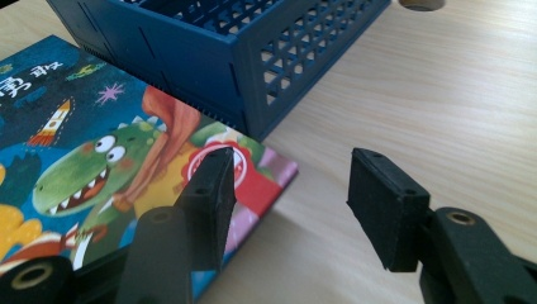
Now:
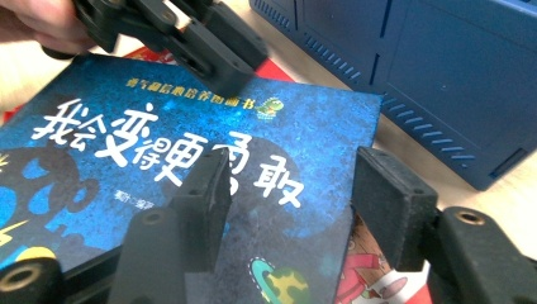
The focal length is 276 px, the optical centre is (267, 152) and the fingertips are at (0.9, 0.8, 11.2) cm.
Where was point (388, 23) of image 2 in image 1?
[151, 49]
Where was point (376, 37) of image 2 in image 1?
[152, 59]
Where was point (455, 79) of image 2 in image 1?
[198, 76]
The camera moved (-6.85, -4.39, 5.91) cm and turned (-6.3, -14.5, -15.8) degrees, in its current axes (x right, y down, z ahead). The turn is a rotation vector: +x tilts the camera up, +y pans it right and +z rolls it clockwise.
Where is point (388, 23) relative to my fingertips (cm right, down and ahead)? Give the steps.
Match in image 1: (151, 49)
Lens distortion: small
With the camera's turn undone = (151, 49) rotated by (6.3, 14.5, 15.8) degrees = (258, 2)
Disparity in x = 258 - 388 = -130 px
Pixels from centre = 258 - 267 = -9 px
Depth = (focal length × move right - pixels from centre × move ahead) / disparity = (276 × (-6.85) - (-9) × 5.91) / (-130) = (-1890.6 - (-53.19)) / (-130) = -1837.41 / (-130) = 14.1 cm
Right of the camera = (x - centre x) × depth / focal length = (388 - 267) × 14.1 / 276 = 6.2 cm
Down from the camera = (y - centre y) × depth / focal length = (23 - 152) × 14.1 / 276 = -6.6 cm
Offset = (right, down, depth) - fingertips = (6.2, -6.6, 14.1) - (0.9, 0.8, 11.2) = (5.3, -7.4, 2.9) cm
Between the fingers? no
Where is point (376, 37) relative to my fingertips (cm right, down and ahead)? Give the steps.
Match in image 1: (152, 59)
Lens distortion: small
With the camera's turn undone = (152, 59) rotated by (6.3, 14.5, 15.8) degrees = (256, 12)
Disparity in x = 256 - 376 = -120 px
Pixels from centre = 256 - 267 = -11 px
Depth = (focal length × move right - pixels from centre × move ahead) / disparity = (276 × (-6.85) - (-11) × 5.91) / (-120) = (-1890.6 - (-65.01)) / (-120) = -1825.59 / (-120) = 15.2 cm
Right of the camera = (x - centre x) × depth / focal length = (376 - 267) × 15.2 / 276 = 6.0 cm
Down from the camera = (y - centre y) × depth / focal length = (37 - 152) × 15.2 / 276 = -6.3 cm
Offset = (right, down, depth) - fingertips = (6.0, -6.3, 15.2) - (0.9, 0.8, 11.2) = (5.1, -7.1, 4.0) cm
Between the fingers? no
